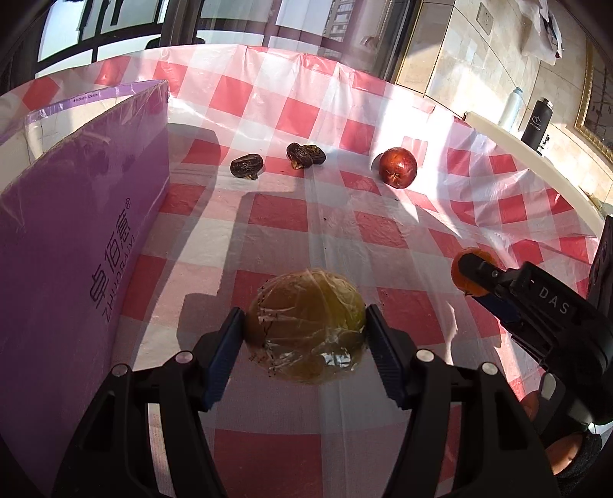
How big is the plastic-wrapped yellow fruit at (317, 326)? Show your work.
True size ~ 5.2 cm
Edges: (245, 326), (363, 327)
Size in pixels = sqrt((363 - 245)**2 + (327 - 326)**2) = 118 px
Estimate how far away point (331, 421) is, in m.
0.107
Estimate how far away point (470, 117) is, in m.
0.484
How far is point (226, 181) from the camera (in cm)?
25.4
